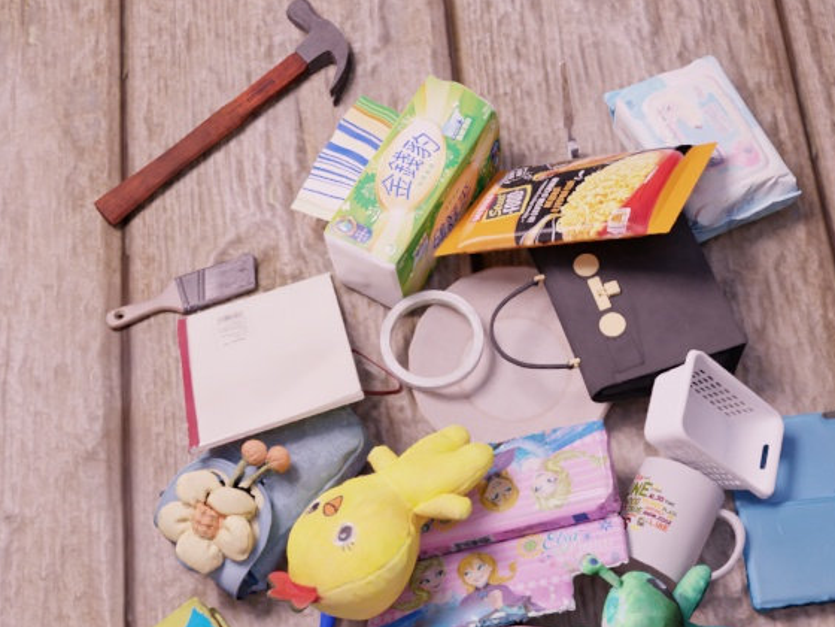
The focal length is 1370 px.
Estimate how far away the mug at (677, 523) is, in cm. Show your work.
Edge pixels: (667, 458), (667, 589)
Physical span ~ 11.0 cm
Apparent span = 589 - 458 = 131 px
Distance = focal length * physical span / apparent span = 1370 * 11.0 / 131 = 115.0 cm
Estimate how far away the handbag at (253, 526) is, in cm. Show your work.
Edge pixels: (351, 408), (214, 582)
Physical span ~ 18.8 cm
Apparent span = sqrt((351 - 214)**2 + (582 - 408)**2) = 221 px
Distance = focal length * physical span / apparent span = 1370 * 18.8 / 221 = 116.5 cm
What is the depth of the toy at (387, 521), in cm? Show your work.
Edge pixels: (460, 425), (301, 610)
Physical span ~ 19.6 cm
Apparent span = sqrt((460 - 301)**2 + (610 - 425)**2) = 244 px
Distance = focal length * physical span / apparent span = 1370 * 19.6 / 244 = 110.0 cm
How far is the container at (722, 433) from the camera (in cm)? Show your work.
Edge pixels: (652, 387), (780, 456)
Physical span ~ 12.1 cm
Apparent span = sqrt((780 - 652)**2 + (456 - 387)**2) = 145 px
Distance = focal length * physical span / apparent span = 1370 * 12.1 / 145 = 114.3 cm
